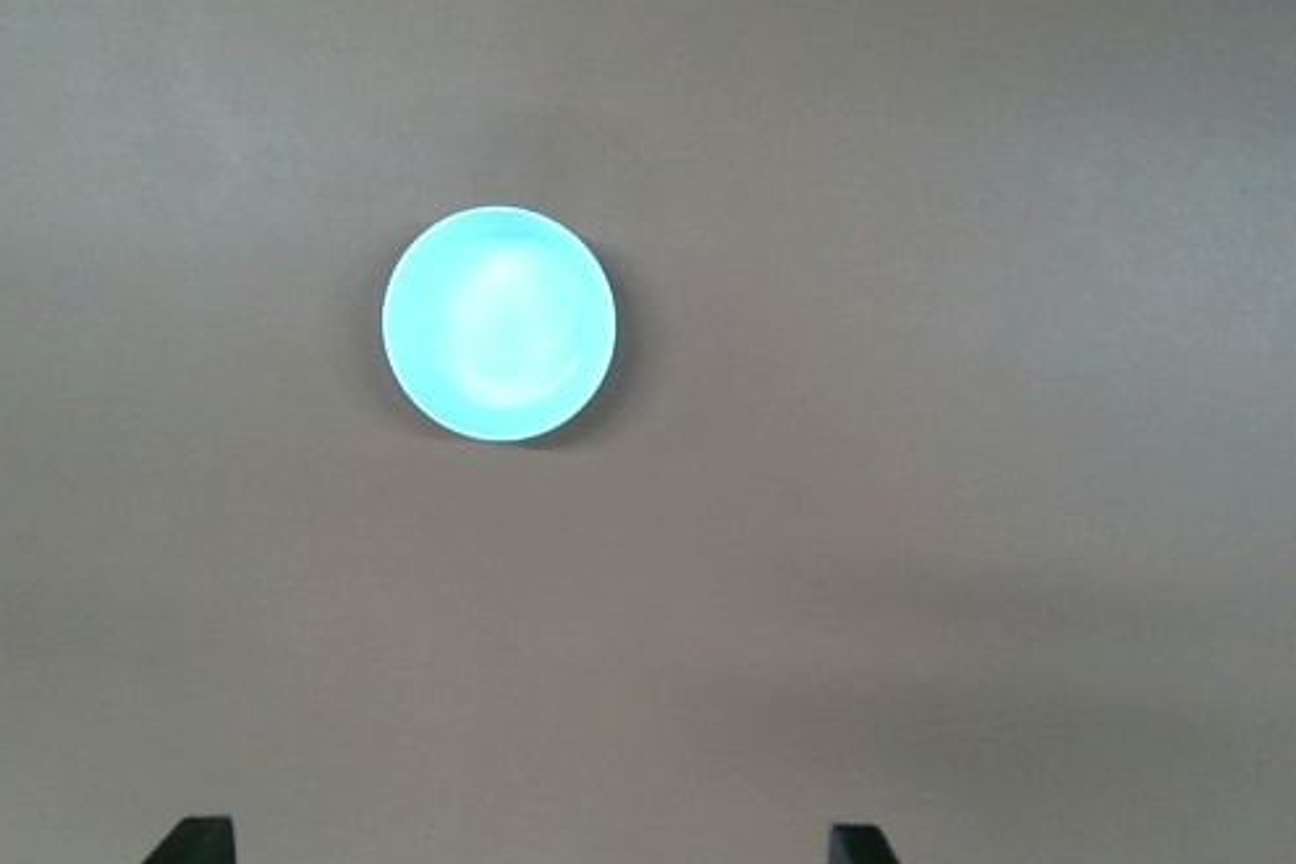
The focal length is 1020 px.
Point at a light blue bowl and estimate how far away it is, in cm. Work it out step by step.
Location: (501, 302)
Edges: (498, 208), (498, 441)
Span in pixels = 441 − 208 = 233 px
Physical span ≈ 12.2 cm
Depth = focal length × physical span ÷ span in pixels = 1020 × 12.2 ÷ 233 = 53.4 cm
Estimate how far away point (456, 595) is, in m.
0.59
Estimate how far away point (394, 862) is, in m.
0.62
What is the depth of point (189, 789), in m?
0.61
